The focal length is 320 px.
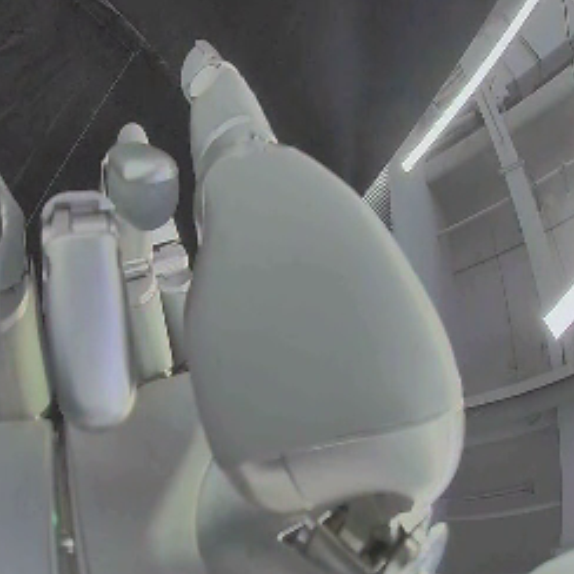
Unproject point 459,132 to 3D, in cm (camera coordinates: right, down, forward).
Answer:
(195.6, -121.9, 307.6)

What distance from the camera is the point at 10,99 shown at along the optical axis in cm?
44.5

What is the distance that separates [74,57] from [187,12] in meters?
0.327

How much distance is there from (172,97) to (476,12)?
109.1cm

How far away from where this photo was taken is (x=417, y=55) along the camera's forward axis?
3.113 feet

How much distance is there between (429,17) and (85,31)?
42.26 inches

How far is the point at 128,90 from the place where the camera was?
68.9 centimetres

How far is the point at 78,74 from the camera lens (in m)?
0.573

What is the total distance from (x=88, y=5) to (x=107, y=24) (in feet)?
0.229

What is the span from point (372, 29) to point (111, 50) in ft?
2.621

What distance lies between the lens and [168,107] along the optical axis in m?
0.790

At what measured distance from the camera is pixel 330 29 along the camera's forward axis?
2.678ft

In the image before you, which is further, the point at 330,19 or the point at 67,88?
the point at 330,19

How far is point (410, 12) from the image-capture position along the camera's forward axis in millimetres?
823

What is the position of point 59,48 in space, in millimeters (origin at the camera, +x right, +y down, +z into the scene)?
(-541, -435, 525)

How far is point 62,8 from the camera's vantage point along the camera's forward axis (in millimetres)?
515

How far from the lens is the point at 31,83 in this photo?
1.576 feet

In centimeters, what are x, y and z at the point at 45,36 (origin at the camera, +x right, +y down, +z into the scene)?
(-56.7, -44.9, 49.2)

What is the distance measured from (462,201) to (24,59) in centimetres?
369.4
